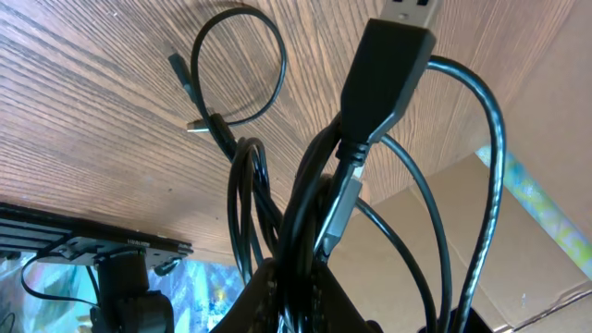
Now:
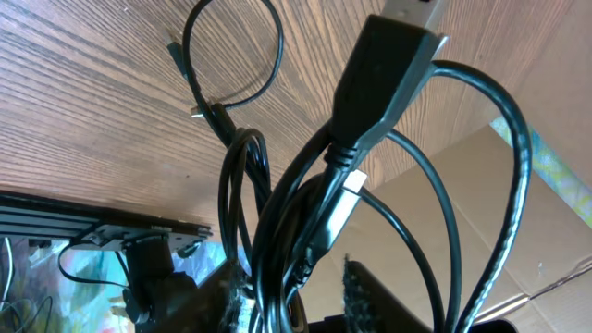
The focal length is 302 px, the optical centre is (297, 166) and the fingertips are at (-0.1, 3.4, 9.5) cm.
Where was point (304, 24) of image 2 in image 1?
[297, 42]
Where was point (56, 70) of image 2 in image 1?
[36, 71]
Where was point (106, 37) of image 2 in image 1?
[93, 41]
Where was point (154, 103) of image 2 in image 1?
[140, 112]
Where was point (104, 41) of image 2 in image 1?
[91, 45]
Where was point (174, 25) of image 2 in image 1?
[165, 34]
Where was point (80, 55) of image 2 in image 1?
[64, 57]
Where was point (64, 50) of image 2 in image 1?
[46, 51]
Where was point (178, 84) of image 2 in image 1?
[165, 94]
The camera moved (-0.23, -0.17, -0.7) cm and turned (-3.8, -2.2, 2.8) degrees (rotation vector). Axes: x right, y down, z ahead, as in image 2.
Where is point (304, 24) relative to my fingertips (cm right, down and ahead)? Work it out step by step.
Same point in image 1: (297, 42)
Lens distortion: small
With the camera's turn undone = (297, 42) rotated by (3.8, 2.2, -2.8) degrees = (302, 18)
Parallax in y = 18 − 24 = -6 px, too small to triangulate
Depth by eye ≈ 29.2 cm
Right of the camera ≈ 0.8 cm
Down from the camera ≈ -13.9 cm
Offset = (right, down, depth) − fingertips = (0.8, -13.9, 29.2) − (-0.1, 3.4, 9.5) = (0.9, -17.3, 19.7) cm
Is that point where the fingertips would close? no
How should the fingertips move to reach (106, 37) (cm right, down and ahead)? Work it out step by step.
Same point in image 1: (93, 41)
Lens distortion: small
With the camera's turn undone = (93, 41) rotated by (3.8, 2.2, -2.8) degrees = (98, 30)
Parallax in x = 98 − 106 = -8 px, too small to triangulate
Depth by eye ≈ 22.4 cm
Right of the camera ≈ -14.3 cm
Down from the camera ≈ -9.7 cm
Offset = (right, down, depth) − fingertips = (-14.3, -9.7, 22.4) − (-0.1, 3.4, 9.5) = (-14.2, -13.1, 12.9) cm
Is that point where the fingertips would close? no
